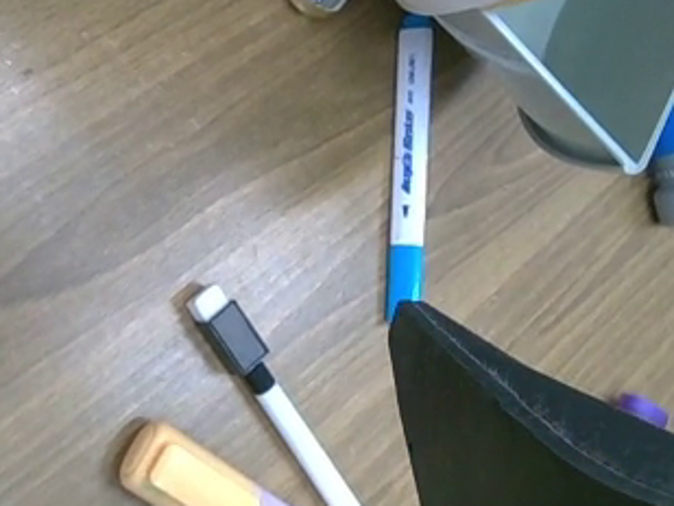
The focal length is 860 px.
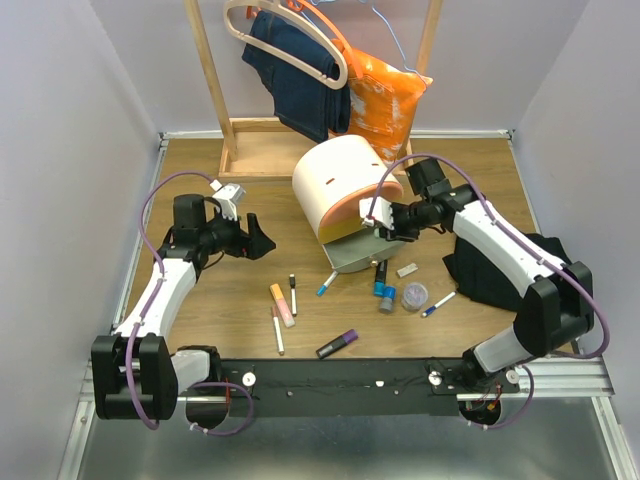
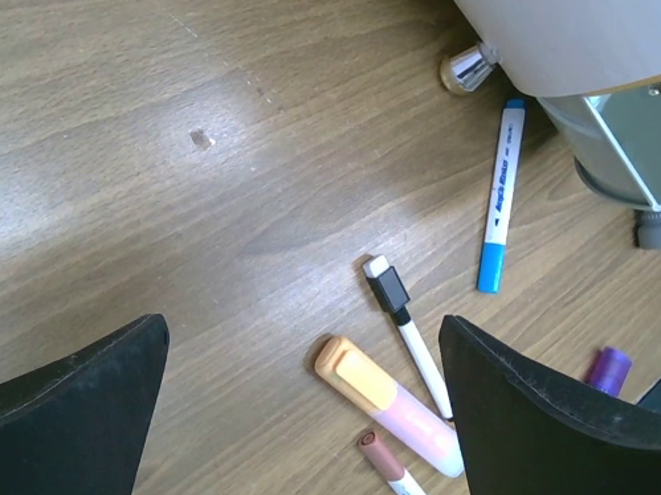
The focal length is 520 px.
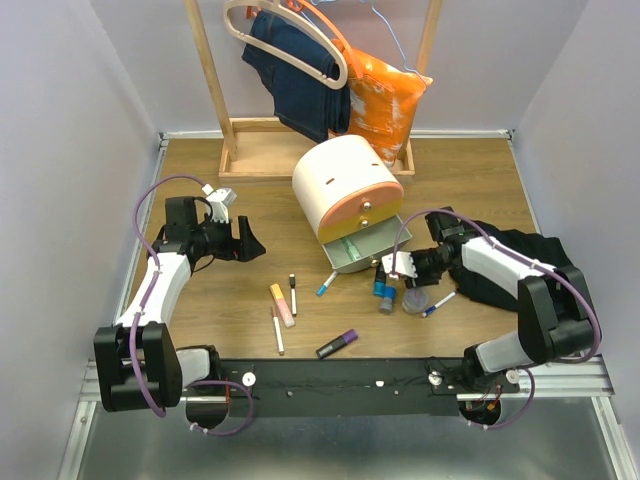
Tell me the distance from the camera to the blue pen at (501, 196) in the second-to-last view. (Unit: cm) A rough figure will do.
32
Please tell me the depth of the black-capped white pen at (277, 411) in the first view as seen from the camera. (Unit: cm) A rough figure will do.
30
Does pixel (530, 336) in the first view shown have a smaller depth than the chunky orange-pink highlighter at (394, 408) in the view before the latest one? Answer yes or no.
no
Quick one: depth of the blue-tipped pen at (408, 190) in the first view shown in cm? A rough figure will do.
34
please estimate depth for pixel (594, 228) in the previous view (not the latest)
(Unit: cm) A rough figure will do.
38
